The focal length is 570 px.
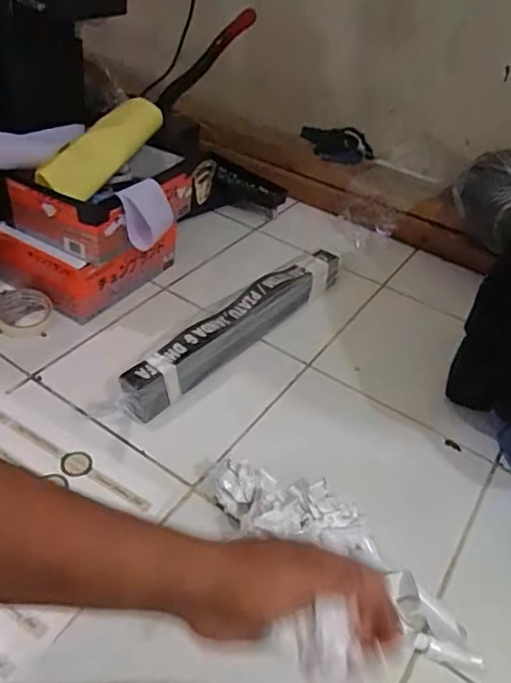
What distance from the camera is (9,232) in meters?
0.899

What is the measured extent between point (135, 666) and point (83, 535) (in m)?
0.275

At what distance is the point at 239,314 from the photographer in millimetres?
884

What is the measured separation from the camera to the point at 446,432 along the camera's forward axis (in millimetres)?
855

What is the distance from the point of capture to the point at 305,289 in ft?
3.233

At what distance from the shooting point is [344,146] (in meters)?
1.328

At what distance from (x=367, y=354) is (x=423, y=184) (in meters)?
0.499

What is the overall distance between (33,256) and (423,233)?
0.777 meters

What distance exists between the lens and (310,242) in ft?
3.889

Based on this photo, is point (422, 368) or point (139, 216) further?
point (422, 368)

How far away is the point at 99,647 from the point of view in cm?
55.2

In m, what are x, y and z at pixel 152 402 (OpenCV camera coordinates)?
(-0.138, 0.082, 0.758)

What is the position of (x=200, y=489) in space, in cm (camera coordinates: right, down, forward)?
(-6.9, 18.4, 71.0)

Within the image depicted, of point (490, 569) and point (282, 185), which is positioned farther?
point (282, 185)

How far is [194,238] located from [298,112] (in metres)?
0.945

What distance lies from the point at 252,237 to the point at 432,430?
557mm

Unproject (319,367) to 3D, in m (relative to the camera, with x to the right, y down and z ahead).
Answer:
(0.101, 0.042, 0.917)

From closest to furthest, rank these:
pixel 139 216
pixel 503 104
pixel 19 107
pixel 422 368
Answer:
pixel 139 216 → pixel 422 368 → pixel 19 107 → pixel 503 104

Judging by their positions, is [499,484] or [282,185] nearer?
[499,484]

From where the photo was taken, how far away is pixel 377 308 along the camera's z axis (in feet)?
3.514

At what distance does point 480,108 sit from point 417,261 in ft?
1.198

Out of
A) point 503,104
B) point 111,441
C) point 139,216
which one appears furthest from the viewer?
point 503,104

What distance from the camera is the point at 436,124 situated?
4.228 ft
